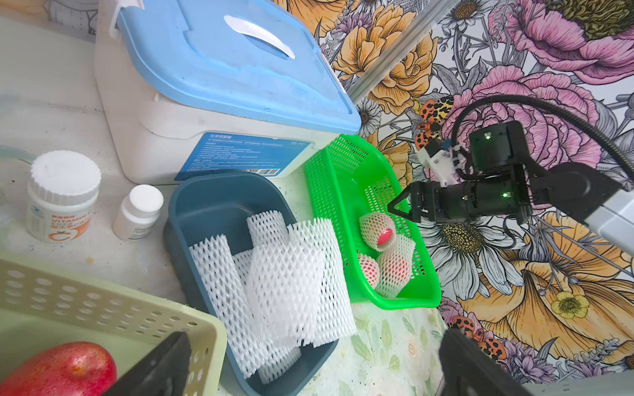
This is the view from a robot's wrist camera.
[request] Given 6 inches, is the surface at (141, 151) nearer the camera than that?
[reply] no
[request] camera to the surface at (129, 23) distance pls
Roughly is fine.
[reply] I'd say 8 inches.
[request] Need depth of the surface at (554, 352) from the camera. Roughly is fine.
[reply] The surface at (554, 352) sits about 24 inches away.
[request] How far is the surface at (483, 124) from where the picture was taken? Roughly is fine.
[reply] Somewhere near 26 inches.
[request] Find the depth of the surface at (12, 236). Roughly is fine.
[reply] I'd estimate 9 inches.
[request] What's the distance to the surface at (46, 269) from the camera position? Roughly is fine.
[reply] About 7 inches.
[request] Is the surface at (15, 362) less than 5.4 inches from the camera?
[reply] no
